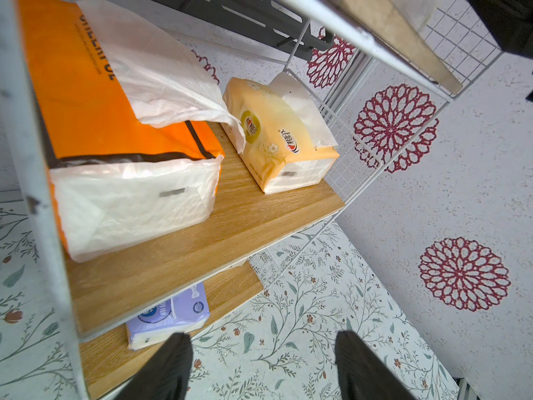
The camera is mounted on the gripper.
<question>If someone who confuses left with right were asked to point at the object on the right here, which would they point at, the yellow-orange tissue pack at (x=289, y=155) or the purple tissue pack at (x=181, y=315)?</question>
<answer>the purple tissue pack</answer>
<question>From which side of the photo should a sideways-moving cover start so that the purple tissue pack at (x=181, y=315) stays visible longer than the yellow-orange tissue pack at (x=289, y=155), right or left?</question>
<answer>right</answer>
